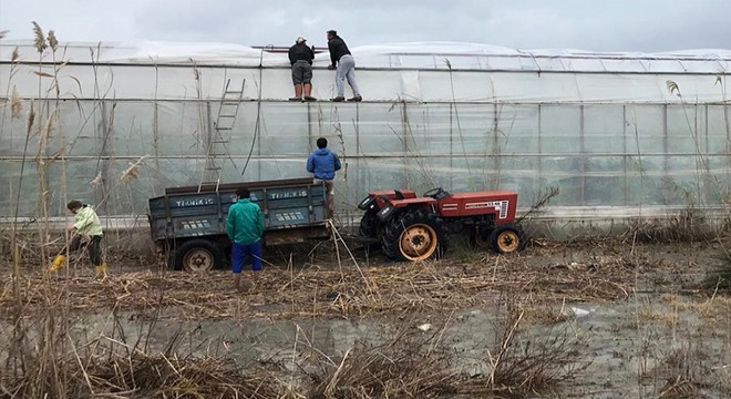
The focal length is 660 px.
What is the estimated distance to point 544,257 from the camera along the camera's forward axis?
38.2 ft

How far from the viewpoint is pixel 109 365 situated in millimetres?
4430

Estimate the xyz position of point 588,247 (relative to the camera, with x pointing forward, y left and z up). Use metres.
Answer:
(12.83, -4.37, -0.94)

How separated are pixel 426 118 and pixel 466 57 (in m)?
2.18

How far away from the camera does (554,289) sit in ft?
27.2

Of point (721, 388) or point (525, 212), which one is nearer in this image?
point (721, 388)

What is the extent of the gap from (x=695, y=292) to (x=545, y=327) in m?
2.91

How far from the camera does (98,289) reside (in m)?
7.96

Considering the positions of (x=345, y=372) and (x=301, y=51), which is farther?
(x=301, y=51)

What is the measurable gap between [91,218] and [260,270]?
104 inches

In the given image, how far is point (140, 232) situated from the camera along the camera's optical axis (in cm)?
1233

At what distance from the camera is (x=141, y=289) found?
815 cm

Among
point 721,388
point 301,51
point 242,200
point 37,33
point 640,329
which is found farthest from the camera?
point 301,51

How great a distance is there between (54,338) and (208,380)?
1.02 meters

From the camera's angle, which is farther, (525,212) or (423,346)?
(525,212)

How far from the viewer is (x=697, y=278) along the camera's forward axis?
30.1 feet

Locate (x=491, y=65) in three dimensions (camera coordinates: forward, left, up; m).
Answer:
(14.55, -2.79, 2.96)

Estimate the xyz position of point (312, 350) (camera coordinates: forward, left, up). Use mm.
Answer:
(4754, 382, -1096)

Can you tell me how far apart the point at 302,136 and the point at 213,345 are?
787cm

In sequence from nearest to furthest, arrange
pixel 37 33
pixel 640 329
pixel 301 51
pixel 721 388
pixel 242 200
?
pixel 37 33
pixel 721 388
pixel 640 329
pixel 242 200
pixel 301 51

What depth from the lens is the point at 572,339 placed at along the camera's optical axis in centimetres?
619

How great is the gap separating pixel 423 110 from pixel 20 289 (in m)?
10.4

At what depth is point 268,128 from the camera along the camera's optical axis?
43.0 feet
